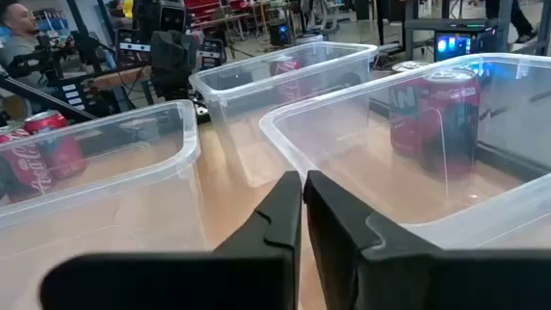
Is there more horizontal room between the red soda can at [61, 150] and the left edge of the photo than between it and the right edge?

no

If a push sent the red soda can at [61, 150] sliding toward the dark can at [451, 90], which direction would it head from the camera's viewpoint, right or left?

right

Could a small leftward step, from the camera's view, help line the gripper up with the dark can at [451, 90]?

no

